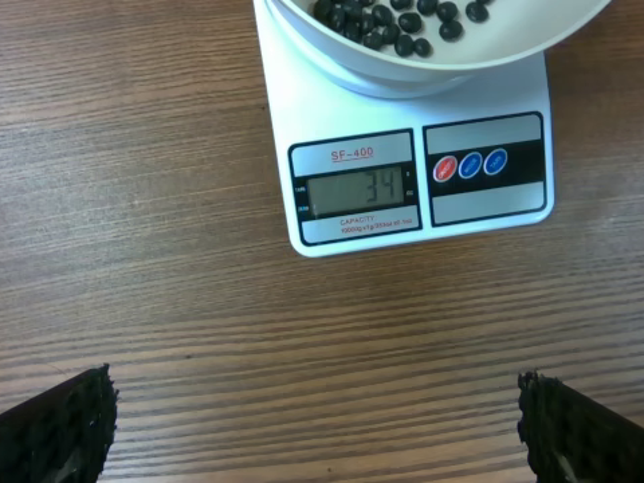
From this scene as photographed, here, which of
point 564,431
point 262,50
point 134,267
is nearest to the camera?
point 564,431

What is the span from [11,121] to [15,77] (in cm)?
2.5

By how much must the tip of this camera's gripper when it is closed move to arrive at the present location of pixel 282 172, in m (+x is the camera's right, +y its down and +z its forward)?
(-0.021, -0.071, 0.137)

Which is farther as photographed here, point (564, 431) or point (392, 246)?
point (392, 246)

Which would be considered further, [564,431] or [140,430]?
[140,430]

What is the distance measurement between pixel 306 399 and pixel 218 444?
0.196 ft

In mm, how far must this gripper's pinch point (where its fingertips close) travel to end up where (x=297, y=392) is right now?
176

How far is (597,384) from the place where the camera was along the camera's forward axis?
0.27 meters

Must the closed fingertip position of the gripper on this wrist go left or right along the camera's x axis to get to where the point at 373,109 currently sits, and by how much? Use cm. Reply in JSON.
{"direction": "right", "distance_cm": 2.7}

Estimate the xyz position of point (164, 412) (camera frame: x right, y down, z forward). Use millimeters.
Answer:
(-94, 102, 258)

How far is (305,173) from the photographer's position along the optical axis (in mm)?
233

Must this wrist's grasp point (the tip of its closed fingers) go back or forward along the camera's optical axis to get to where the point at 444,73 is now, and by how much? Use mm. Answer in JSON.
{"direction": "forward", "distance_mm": 62}

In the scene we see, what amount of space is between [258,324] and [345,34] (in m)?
0.16

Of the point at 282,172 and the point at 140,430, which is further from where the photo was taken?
the point at 140,430

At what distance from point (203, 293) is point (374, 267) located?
0.10 metres

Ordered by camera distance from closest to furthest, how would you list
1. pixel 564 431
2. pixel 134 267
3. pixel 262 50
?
1. pixel 564 431
2. pixel 262 50
3. pixel 134 267

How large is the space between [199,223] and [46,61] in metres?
0.12

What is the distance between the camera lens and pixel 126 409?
0.26 meters

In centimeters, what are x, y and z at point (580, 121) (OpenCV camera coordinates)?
(15.6, -7.3, 26.0)

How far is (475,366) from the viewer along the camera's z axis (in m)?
0.27

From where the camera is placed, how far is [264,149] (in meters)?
0.25

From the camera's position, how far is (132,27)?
244 mm

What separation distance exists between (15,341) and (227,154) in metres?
0.16

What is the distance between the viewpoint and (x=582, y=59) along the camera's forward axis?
0.846 feet

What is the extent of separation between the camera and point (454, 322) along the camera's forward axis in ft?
0.86

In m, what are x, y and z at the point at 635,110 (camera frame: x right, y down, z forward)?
(0.192, -0.080, 0.261)

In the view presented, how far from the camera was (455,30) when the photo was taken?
21.1 cm
